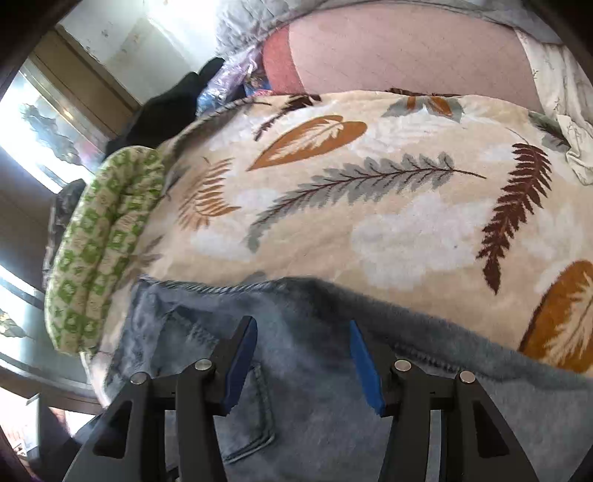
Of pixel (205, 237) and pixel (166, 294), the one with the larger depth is pixel (205, 237).
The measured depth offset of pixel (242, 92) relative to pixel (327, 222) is 19.4 cm.
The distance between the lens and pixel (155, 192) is 39.6 cm.
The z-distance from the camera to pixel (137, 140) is 40.5 cm.
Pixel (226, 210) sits 29.1 cm from the camera.
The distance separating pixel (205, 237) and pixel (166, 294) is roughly 11.3 cm.
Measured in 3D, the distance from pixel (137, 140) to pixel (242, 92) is 29.2 cm.
